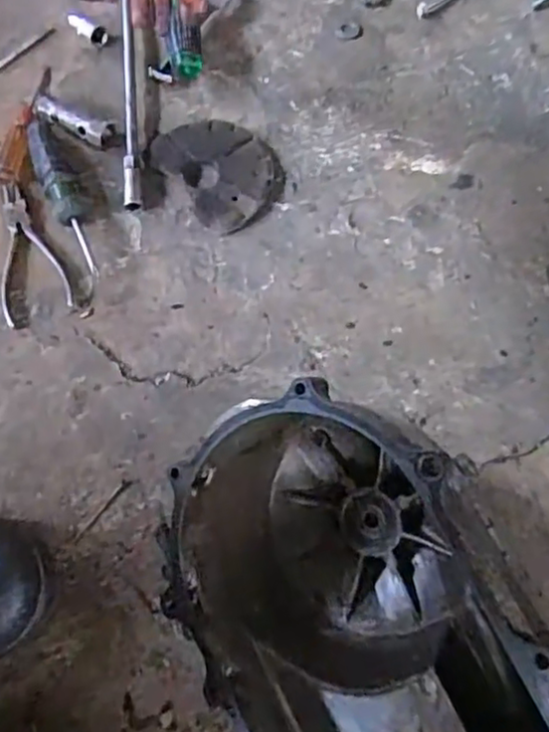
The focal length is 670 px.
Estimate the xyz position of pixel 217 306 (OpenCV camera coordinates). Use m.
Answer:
(-0.045, -0.047, 0.524)

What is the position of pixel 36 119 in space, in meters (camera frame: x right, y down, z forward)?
(-0.211, -0.217, 0.569)

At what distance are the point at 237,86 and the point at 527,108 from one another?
263 millimetres

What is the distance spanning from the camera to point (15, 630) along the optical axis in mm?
413

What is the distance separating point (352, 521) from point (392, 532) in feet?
0.09

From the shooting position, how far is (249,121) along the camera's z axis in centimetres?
58.2

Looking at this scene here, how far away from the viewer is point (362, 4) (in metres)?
0.62

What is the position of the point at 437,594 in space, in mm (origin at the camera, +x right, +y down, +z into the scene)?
(97, 135, 420)

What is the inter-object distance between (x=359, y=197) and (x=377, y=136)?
0.07 meters

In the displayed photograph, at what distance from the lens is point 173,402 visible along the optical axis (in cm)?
49.9

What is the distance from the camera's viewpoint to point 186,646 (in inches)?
17.54

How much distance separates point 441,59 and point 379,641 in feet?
1.61

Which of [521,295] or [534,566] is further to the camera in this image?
[521,295]

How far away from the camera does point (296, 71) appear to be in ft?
1.97

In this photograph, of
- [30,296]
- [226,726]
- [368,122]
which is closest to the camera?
[226,726]

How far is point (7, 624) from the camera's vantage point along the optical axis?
410mm

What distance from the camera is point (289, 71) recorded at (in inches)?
23.70

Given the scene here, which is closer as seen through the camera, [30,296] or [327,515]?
[327,515]

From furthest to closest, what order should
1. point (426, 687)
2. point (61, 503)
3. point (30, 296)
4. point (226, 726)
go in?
1. point (30, 296)
2. point (61, 503)
3. point (226, 726)
4. point (426, 687)

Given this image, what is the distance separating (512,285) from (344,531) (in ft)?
0.77

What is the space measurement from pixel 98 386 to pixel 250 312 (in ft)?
0.42

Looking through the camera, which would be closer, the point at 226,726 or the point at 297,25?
the point at 226,726

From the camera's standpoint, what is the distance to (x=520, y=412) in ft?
1.62
